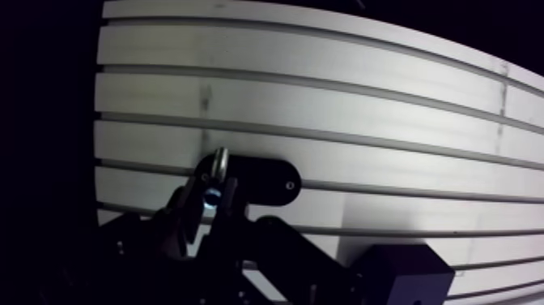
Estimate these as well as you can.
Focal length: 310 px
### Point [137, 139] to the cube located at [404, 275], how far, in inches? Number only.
11.6

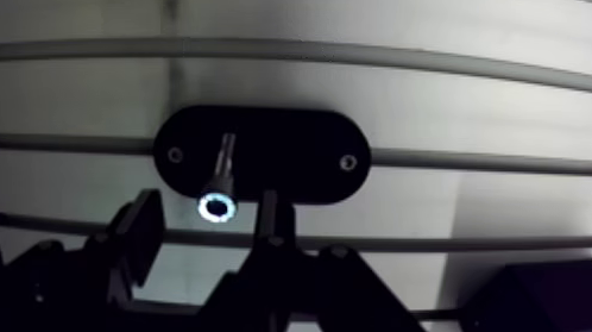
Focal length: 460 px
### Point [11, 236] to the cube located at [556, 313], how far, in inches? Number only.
12.4

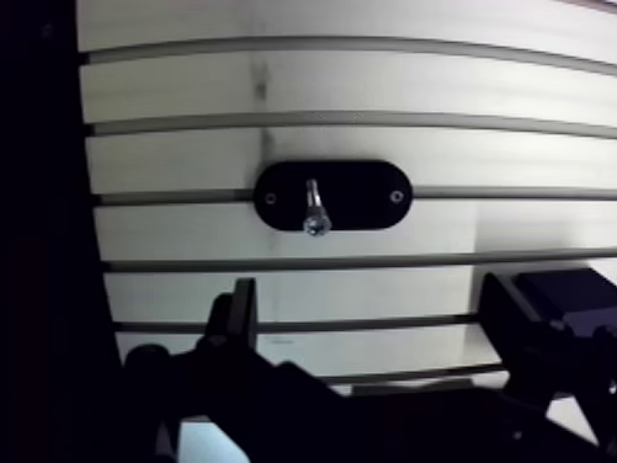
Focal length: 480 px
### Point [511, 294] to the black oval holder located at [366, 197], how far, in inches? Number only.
6.5

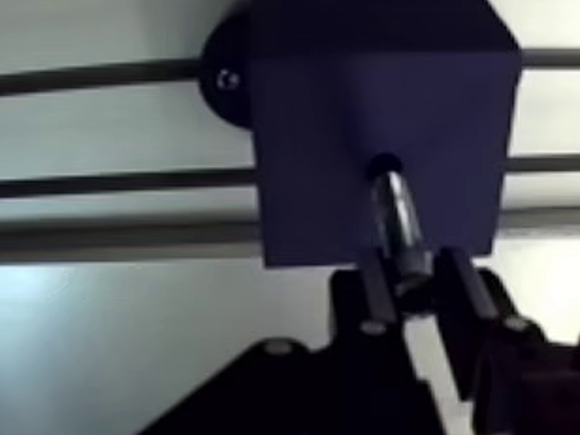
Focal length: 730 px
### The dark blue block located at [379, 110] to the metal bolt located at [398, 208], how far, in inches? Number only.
1.1

